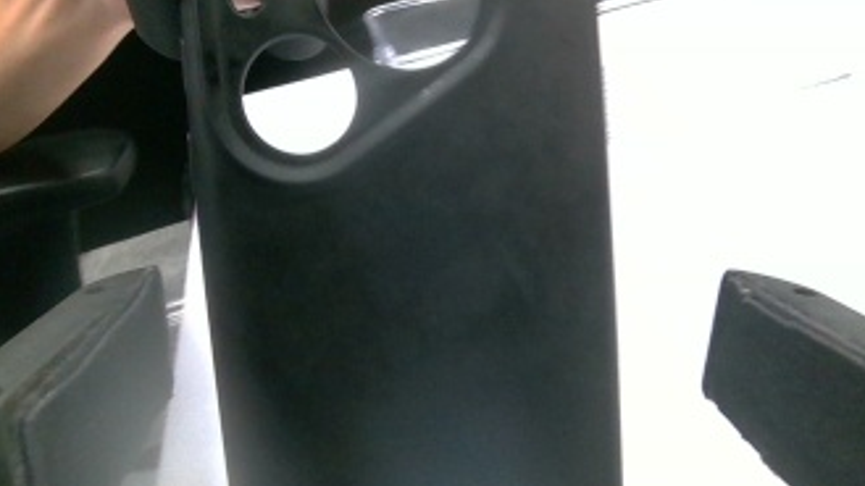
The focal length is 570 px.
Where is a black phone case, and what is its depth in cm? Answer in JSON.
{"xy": [408, 248], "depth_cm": 8.2}
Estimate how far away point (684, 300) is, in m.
0.21
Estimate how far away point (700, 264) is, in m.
0.22
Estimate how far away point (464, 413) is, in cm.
8.6
